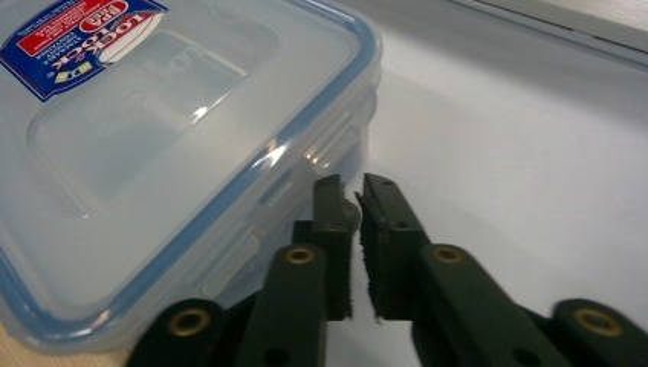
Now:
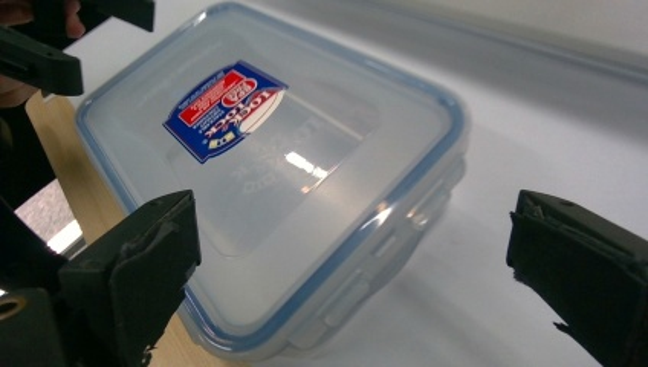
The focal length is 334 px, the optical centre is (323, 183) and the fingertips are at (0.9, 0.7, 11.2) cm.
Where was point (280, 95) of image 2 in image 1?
[156, 19]
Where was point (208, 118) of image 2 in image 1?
[59, 46]
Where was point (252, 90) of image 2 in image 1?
[121, 14]
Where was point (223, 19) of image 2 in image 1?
out of view
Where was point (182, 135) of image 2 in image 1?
[20, 67]
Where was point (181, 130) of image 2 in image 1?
[18, 61]
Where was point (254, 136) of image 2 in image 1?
[118, 67]
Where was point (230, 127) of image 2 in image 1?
[86, 57]
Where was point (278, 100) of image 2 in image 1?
[154, 24]
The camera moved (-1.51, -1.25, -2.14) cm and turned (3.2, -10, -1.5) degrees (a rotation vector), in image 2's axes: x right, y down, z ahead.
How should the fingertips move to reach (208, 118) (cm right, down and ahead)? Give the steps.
Same point in image 1: (59, 46)
Lens distortion: small
With the camera's turn undone = (59, 46) rotated by (-3.2, 10, 1.5) degrees = (150, 75)
Disparity in x = 150 - 208 = -58 px
Pixels from centre = 150 - 323 = -173 px
Depth = (focal length * move right - pixels from centre * move ahead) / disparity = (334 * (-1.51) - (-173) * (-2.14)) / (-58) = (-504.34 - 370.22) / (-58) = -874.56 / (-58) = 15.1 cm
Right of the camera = (x - centre x) * depth / focal length = (208 - 323) * 15.1 / 334 = -5.2 cm
Down from the camera = (y - centre y) * depth / focal length = (118 - 183) * 15.1 / 334 = -2.9 cm
From the fingertips = (right, down, depth) - fingertips = (-5.2, -2.9, 15.1) - (0.9, 0.7, 11.2) = (-6.1, -3.6, 3.9) cm
Between the fingers? no
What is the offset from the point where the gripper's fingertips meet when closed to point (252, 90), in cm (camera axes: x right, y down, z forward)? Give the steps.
Same point in image 1: (121, 14)
Lens distortion: small
With the camera's turn undone = (121, 14) rotated by (-3.2, 10, 1.5) degrees = (201, 45)
Disparity in x = 201 - 252 = -51 px
Pixels from centre = 201 - 323 = -122 px
Depth = (focal length * move right - pixels from centre * move ahead) / disparity = (334 * (-1.51) - (-122) * (-2.14)) / (-51) = (-504.34 - 261.08) / (-51) = -765.42 / (-51) = 15.0 cm
Right of the camera = (x - centre x) * depth / focal length = (252 - 323) * 15.0 / 334 = -3.2 cm
Down from the camera = (y - centre y) * depth / focal length = (90 - 183) * 15.0 / 334 = -4.2 cm
From the fingertips = (right, down, depth) - fingertips = (-3.2, -4.2, 15.0) - (0.9, 0.7, 11.2) = (-4.1, -4.9, 3.8) cm
Between the fingers? no
